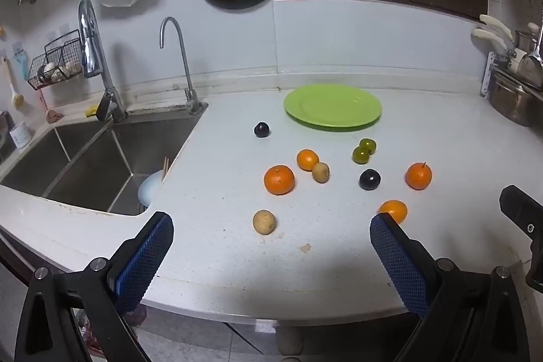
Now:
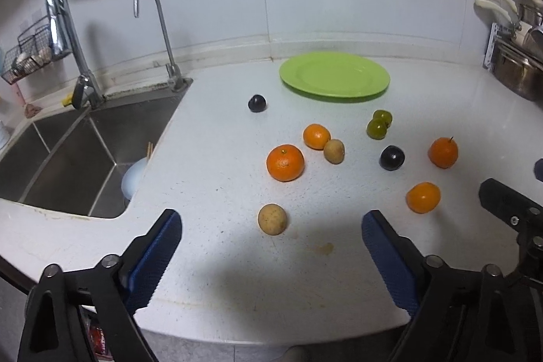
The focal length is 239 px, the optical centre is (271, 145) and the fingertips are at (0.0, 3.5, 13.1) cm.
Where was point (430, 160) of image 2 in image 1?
[406, 182]
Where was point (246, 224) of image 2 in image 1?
[243, 224]
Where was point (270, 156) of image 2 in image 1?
[267, 173]
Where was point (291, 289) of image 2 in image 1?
[274, 276]
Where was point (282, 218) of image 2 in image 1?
[271, 221]
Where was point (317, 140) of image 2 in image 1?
[308, 162]
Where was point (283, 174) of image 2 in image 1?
[276, 188]
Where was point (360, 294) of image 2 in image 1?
[329, 284]
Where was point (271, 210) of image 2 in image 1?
[263, 214]
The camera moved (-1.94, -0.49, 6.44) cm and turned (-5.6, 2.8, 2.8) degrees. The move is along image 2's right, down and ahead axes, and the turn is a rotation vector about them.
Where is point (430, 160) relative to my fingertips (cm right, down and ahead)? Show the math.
In image 1: (406, 182)
Lens distortion: too large to triangulate
Depth ≈ 26.3 cm
Right of the camera ≈ 20.8 cm
Down from the camera ≈ 1.9 cm
Offset = (right, down, depth) − fingertips = (20.8, 1.9, 26.3) − (0.0, 3.5, 13.1) = (20.8, -1.6, 13.2) cm
Between the fingers? no
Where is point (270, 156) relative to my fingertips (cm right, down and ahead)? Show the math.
In image 1: (267, 173)
Lens distortion: small
Without the rotation = (267, 173) rotated by (5.6, -2.8, -2.8) degrees = (256, 150)
Parallax in x = 256 − 270 = -14 px
Pixels from centre = 256 − 271 = -15 px
Depth = (focal length × move right − pixels from centre × move ahead) / parallax = (239 × (-1.94) − (-15) × 6.44) / (-14) = (-463.66 − (-96.6)) / (-14) = -367.06 / (-14) = 26.2 cm
Right of the camera = (x − centre x) × depth / focal length = (270 − 271) × 26.2 / 239 = -0.1 cm
Down from the camera = (y − centre y) × depth / focal length = (156 − 145) × 26.2 / 239 = 1.2 cm
Offset = (right, down, depth) − fingertips = (-0.1, 1.2, 26.2) − (0.0, 3.5, 13.1) = (-0.1, -2.3, 13.1) cm
Between the fingers? no
